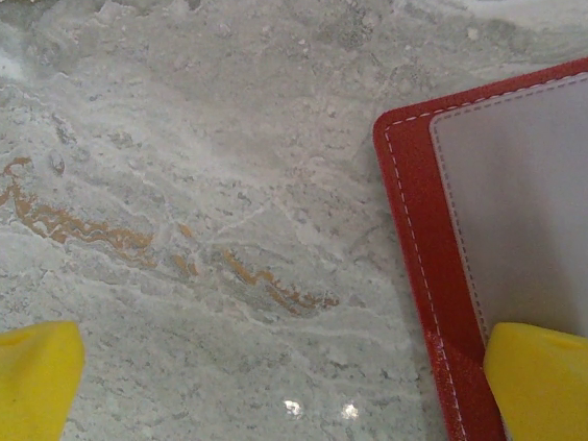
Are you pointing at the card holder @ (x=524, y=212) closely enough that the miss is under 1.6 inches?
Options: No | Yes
No
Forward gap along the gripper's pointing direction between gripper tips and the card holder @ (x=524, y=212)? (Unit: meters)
0.014 meters
